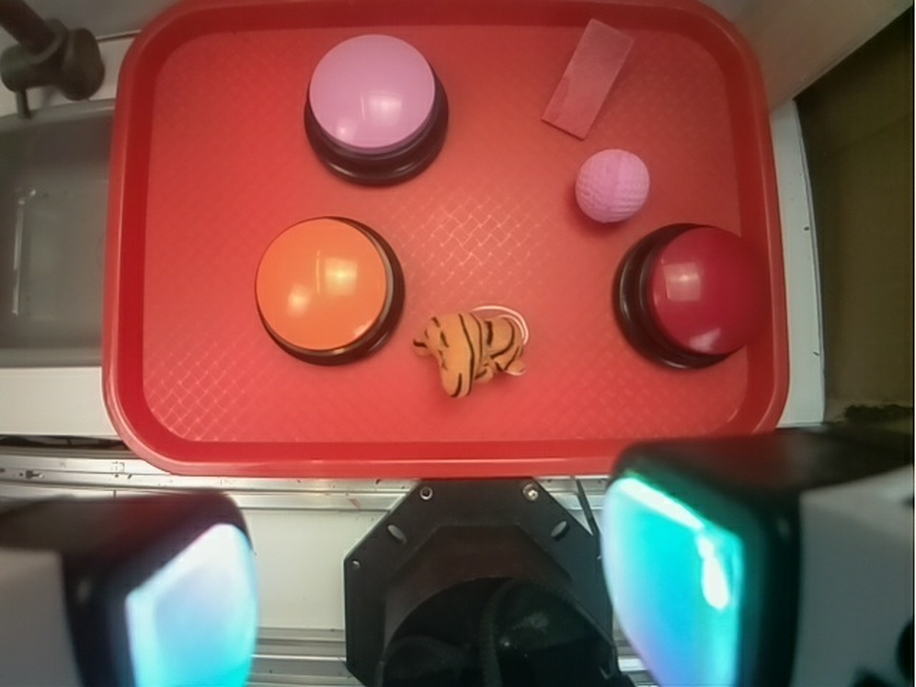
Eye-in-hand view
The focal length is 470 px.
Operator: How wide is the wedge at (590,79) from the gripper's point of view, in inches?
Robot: roughly 1.2in
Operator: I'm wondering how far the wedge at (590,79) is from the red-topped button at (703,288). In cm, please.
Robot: 14.4cm
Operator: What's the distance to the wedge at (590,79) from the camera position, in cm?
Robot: Depth: 28.1cm.
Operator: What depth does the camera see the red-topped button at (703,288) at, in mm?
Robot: It's roughly 255mm from the lens.
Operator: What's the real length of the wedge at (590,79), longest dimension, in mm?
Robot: Roughly 66mm.
